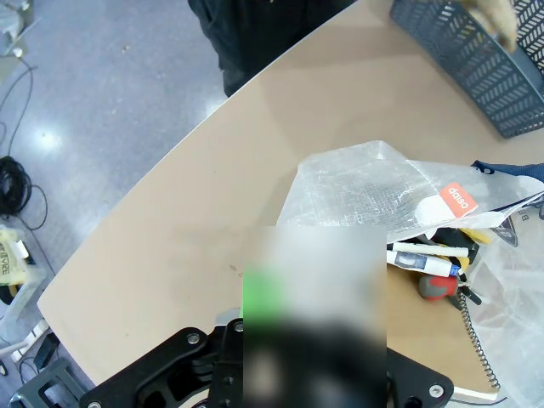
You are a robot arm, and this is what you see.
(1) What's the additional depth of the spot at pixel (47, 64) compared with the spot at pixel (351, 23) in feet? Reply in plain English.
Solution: 3.3ft, approximately.
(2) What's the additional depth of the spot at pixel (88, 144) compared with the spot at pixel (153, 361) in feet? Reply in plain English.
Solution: 4.2ft, approximately.
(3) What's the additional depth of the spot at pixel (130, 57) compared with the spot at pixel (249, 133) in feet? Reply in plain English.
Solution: 3.2ft, approximately.
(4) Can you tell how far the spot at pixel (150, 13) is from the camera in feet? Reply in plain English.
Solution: I'd estimate 4.5ft.
